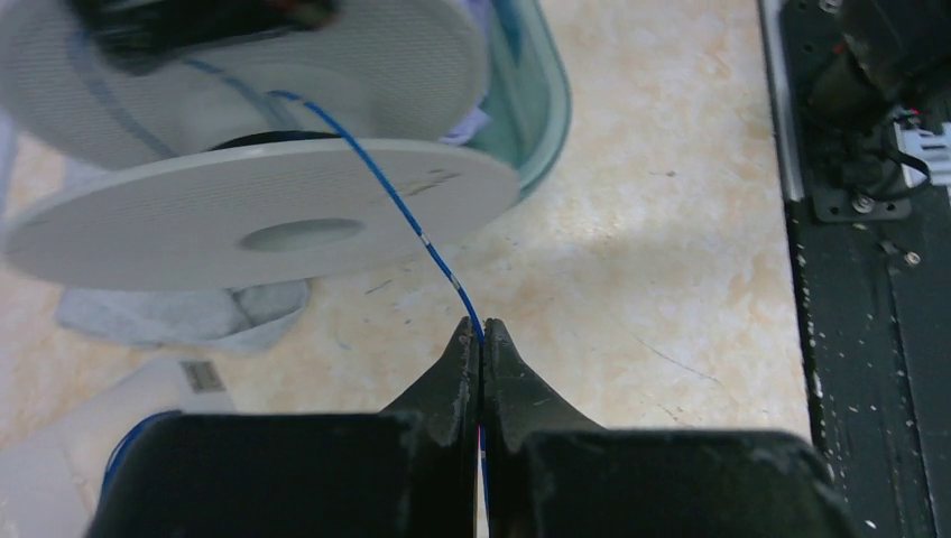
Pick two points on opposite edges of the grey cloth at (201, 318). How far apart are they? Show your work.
True span ≈ 19.3 cm
Edge pixels: (59, 323), (300, 315)
Apparent span = √((300 − 59)² + (323 − 315)²) = 241 px
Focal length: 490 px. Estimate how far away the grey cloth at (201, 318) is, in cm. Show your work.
Distance from the camera = focal length × true span ÷ apparent span = 490 × 19.3 ÷ 241 = 39.2 cm
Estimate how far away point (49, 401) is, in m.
0.418
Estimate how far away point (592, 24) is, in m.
0.434
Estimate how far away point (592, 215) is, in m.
0.402
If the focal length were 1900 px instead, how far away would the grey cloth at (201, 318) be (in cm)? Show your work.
Distance from the camera = focal length × true span ÷ apparent span = 1900 × 19.3 ÷ 241 = 152.2 cm
